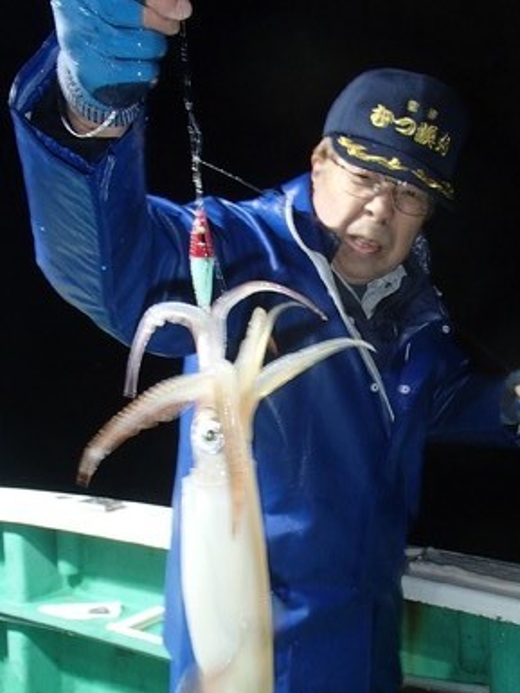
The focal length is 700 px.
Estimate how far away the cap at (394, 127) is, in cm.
93.0
